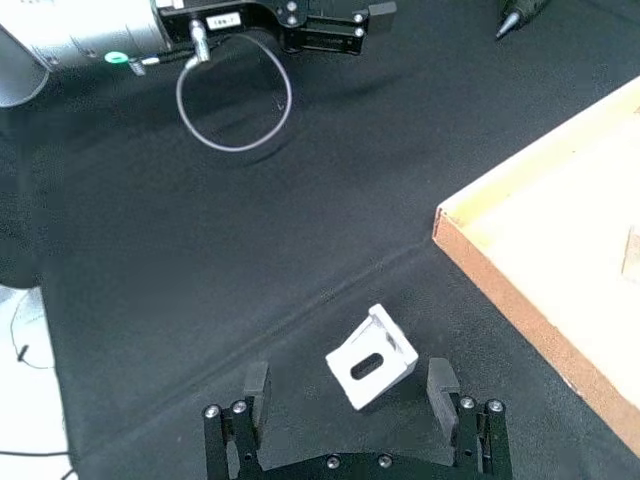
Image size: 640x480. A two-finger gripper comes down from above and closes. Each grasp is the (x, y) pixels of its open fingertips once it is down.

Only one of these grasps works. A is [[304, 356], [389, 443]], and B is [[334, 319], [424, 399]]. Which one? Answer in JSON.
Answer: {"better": "B", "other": "slips"}

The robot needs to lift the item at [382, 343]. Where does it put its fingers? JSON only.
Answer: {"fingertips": [[338, 313], [426, 400]]}

